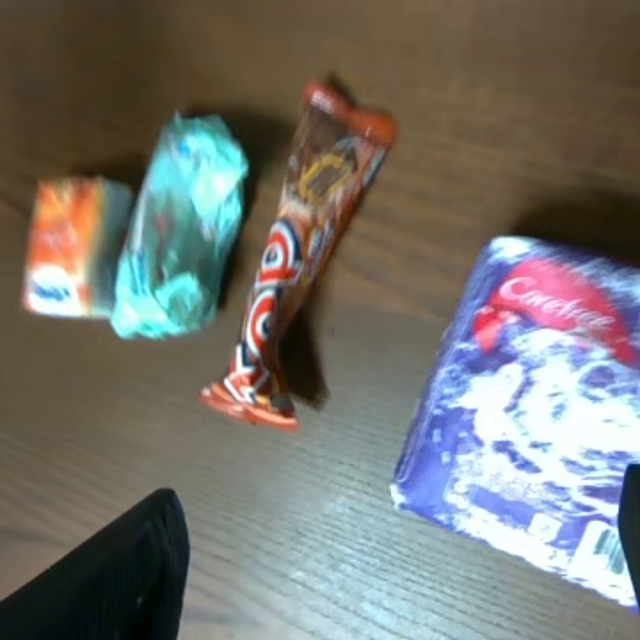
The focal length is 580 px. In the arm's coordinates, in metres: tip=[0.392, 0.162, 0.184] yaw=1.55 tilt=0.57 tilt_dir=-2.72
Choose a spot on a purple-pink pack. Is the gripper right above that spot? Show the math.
Purple-pink pack: at (607, 372)
Where the gripper would land: (478, 435)
Gap right in the picture ≈ 0.046 m
Gap up in the picture ≈ 0.025 m
Picture right, in the arm's axes = (cos(yaw), sin(yaw)) = (cos(1.55), sin(1.55)) = (0.021, 1.000)
Picture up, in the arm's axes = (-sin(yaw), cos(yaw)) = (-1.000, 0.021)
Move = gap right × picture right + gap up × picture up = 0.046 × (0.021, 1.000) + 0.025 × (-1.000, 0.021) = (-0.024, 0.047) m
Target = tip + move = (0.392, 0.162) + (-0.024, 0.047) = (0.368, 0.209) m
Distance to move = √((-0.024)² + 0.047²) = 0.053 m
Lined up (within 0.02 m)? 0.053 ≥ 0.02, so no
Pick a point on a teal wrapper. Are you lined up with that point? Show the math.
Teal wrapper: at (187, 214)
Where the gripper would land: (478, 435)
Gap right in the picture ≈ -0.145 m
Gap up in the picture ≈ 0.101 m
Picture right, in the arm's axes = (cos(yaw), sin(yaw)) = (cos(1.55), sin(1.55)) = (0.021, 1.000)
Picture up, in the arm's axes = (-sin(yaw), cos(yaw)) = (-1.000, 0.021)
Move = gap right × picture right + gap up × picture up = -0.145 × (0.021, 1.000) + 0.101 × (-1.000, 0.021) = (-0.104, -0.143) m
Target = tip + move = (0.392, 0.162) + (-0.104, -0.143) = (0.288, 0.019) m
Distance to move = √((-0.104)² + (-0.143)²) = 0.177 m
Lined up (within 0.02 m)? 0.177 ≥ 0.02, so no
